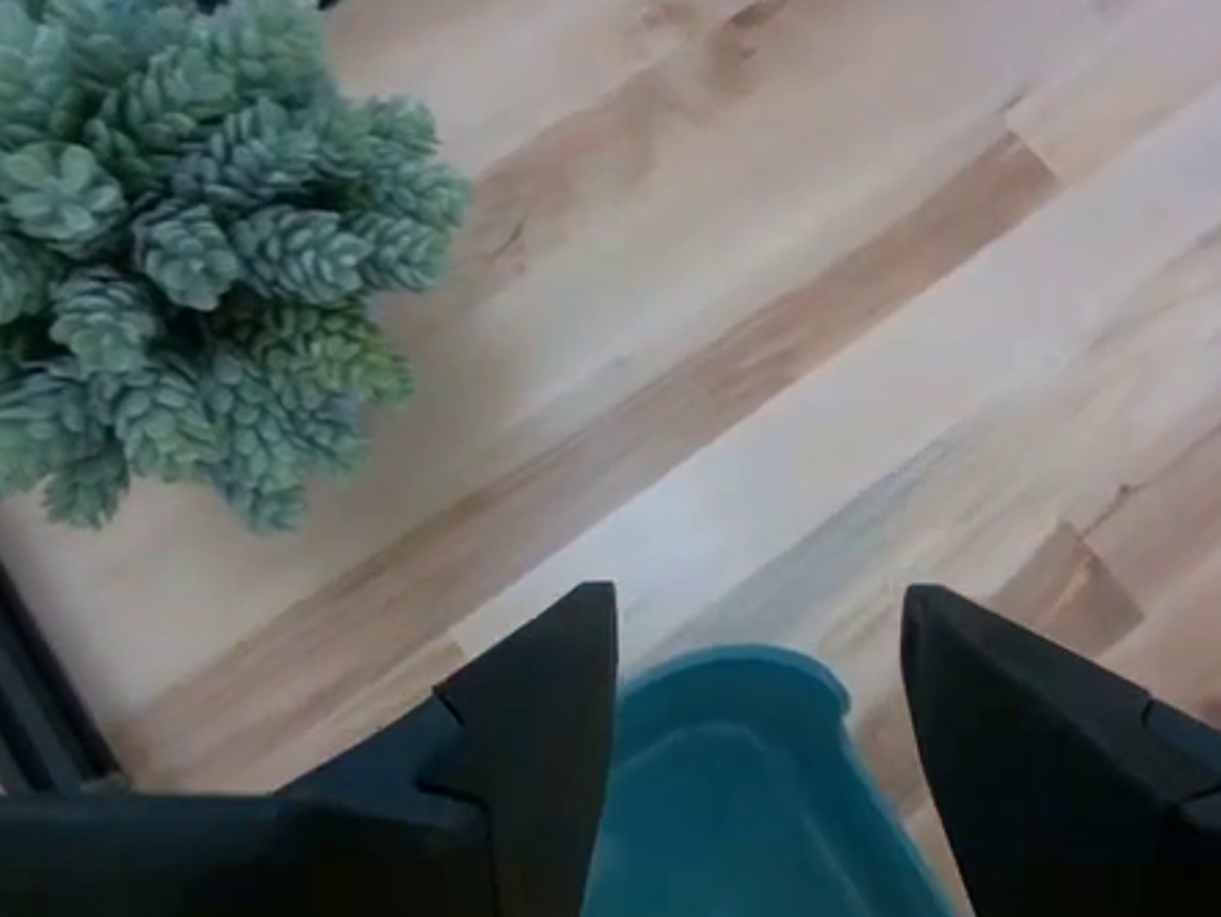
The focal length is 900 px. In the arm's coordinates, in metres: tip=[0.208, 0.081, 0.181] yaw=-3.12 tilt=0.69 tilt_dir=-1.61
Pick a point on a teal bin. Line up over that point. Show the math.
Teal bin: at (758, 876)
Where the gripper would land: (686, 737)
Gap right in the image ≈ 0.021 m
Gap up in the image ≈ -0.040 m
Image right, in the arm's axes = (cos(yaw), sin(yaw)) = (cos(-3.12), sin(-3.12)) = (-1.000, -0.022)
Image up, in the arm's axes = (-sin(yaw), cos(yaw)) = (0.022, -1.000)
Move = gap right × image right + gap up × image up = 0.021 × (-1.000, -0.022) + (-0.040) × (0.022, -1.000) = (-0.022, 0.040) m
New position = tip + move = (0.208, 0.081) + (-0.022, 0.040) = (0.186, 0.121) m
Distance to move = √((-0.022)² + 0.040²) = 0.046 m
Lined up before moving (within 0.02 m)? 0.046 ≥ 0.02, so no
